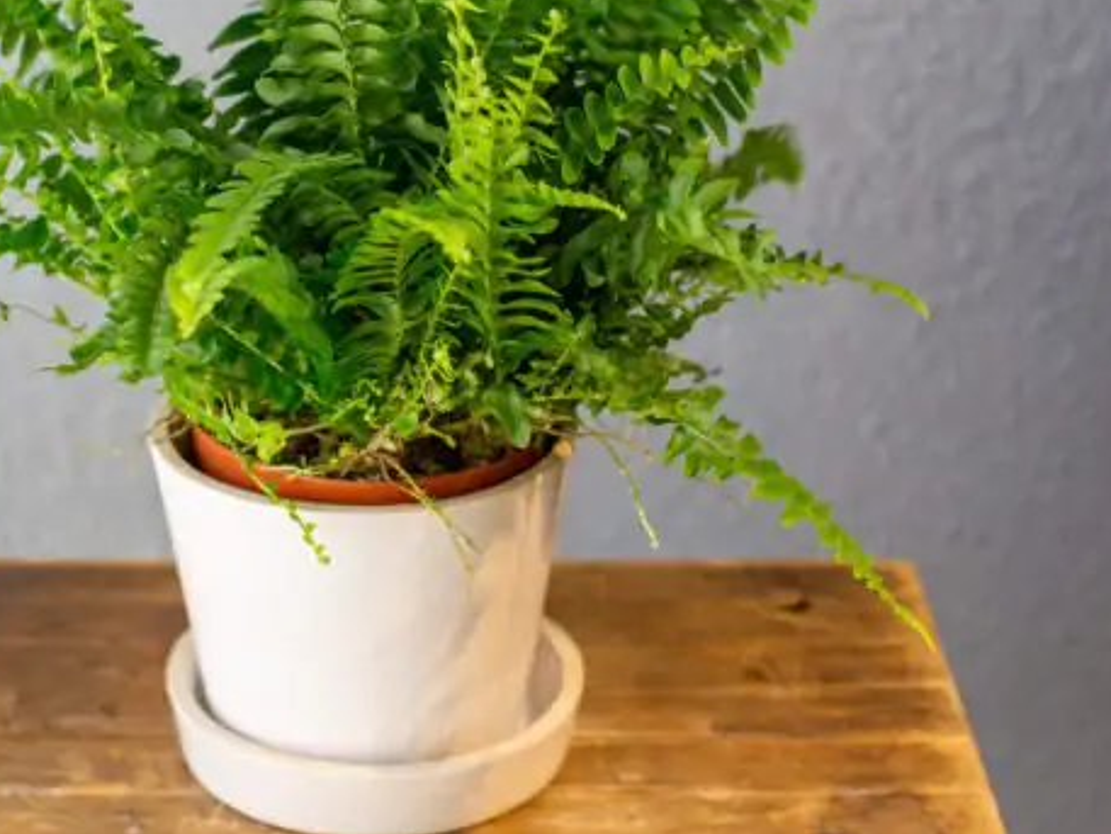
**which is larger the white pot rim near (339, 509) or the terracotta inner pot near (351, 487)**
The white pot rim

